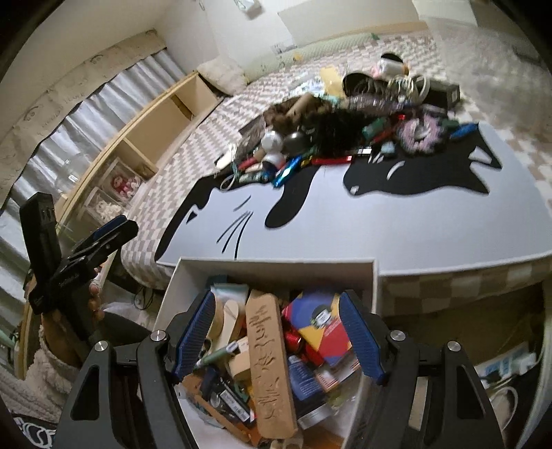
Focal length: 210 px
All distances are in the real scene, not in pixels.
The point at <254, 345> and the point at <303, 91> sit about 0.651 m from each other.
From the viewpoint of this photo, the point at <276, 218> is 0.338 m away.
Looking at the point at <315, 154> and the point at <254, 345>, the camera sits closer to the point at <254, 345>.
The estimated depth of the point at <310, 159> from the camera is 0.391 m.
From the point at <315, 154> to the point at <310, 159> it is 0.017 m.
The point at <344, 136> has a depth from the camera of 0.331 m.
